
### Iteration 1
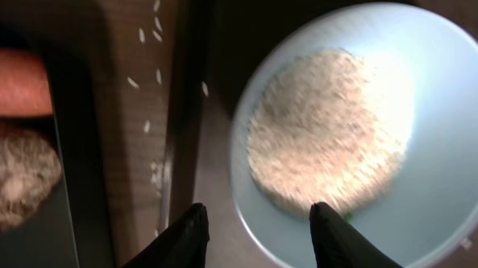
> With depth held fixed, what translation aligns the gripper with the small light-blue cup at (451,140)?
right: 93mm, up: 10mm
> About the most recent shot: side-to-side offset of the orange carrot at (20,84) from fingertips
left: 94mm
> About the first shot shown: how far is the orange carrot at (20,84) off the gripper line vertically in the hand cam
up: 41mm

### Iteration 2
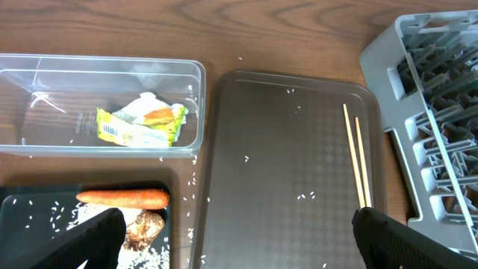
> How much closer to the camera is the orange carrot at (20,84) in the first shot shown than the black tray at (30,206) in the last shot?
258mm

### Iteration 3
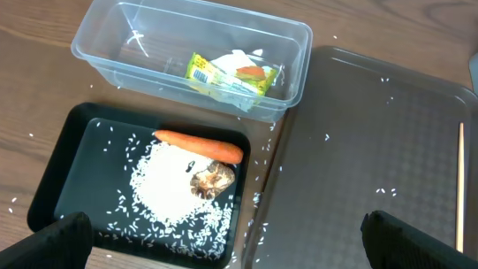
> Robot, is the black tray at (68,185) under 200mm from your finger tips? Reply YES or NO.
NO
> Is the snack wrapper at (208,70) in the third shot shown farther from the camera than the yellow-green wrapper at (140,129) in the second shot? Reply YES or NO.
YES

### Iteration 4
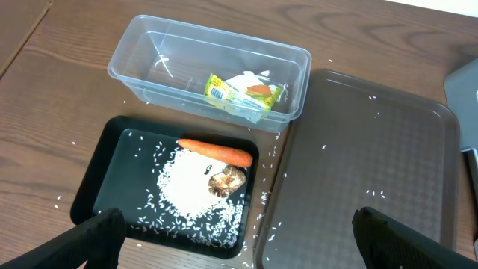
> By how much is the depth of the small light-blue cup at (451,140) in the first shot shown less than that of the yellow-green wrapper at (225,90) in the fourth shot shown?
308mm
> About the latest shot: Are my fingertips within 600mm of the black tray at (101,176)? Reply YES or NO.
YES
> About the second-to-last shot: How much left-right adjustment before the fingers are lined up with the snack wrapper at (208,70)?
left: 31mm
